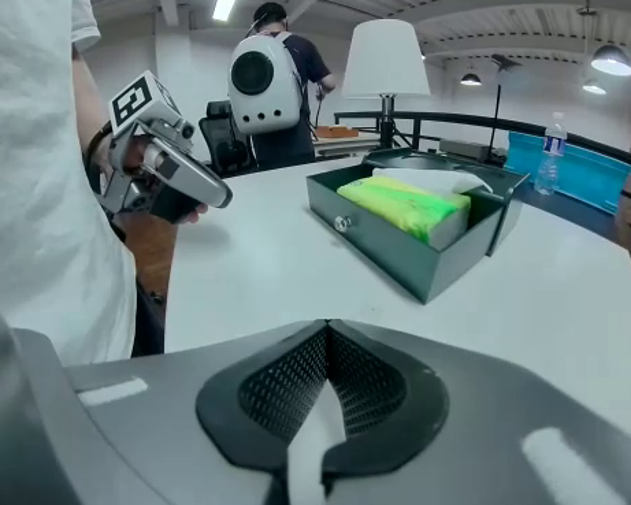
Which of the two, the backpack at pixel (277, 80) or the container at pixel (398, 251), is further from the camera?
The backpack
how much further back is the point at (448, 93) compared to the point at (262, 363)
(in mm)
Approx. 3792 millimeters
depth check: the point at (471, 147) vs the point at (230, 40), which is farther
The point at (230, 40)
